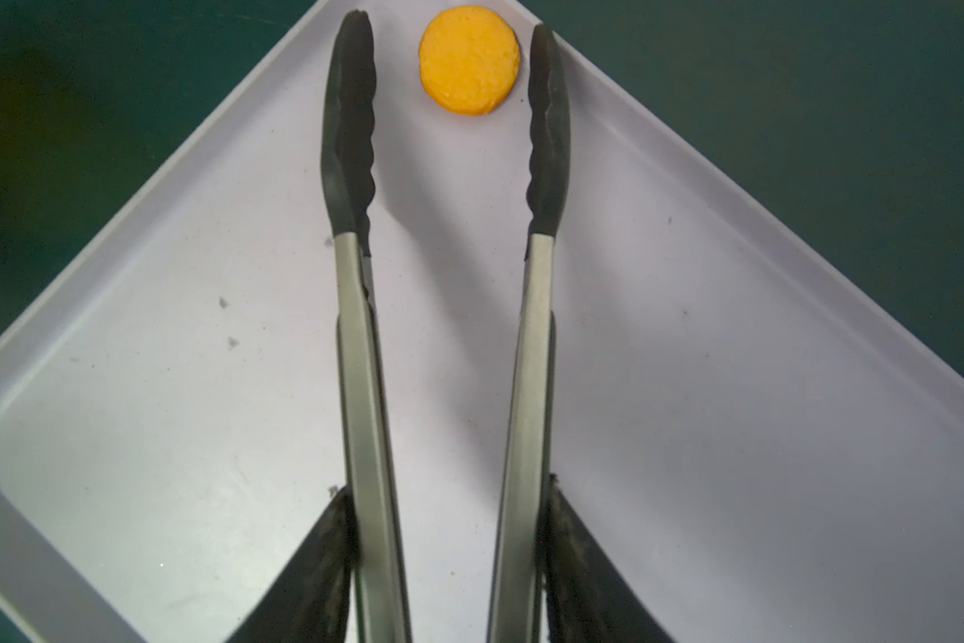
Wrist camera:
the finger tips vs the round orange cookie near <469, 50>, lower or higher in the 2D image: Lower
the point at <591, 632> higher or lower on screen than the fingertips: Lower
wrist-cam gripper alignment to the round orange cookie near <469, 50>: Right: 1 cm / up: 10 cm
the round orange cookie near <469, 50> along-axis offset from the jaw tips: 12 cm
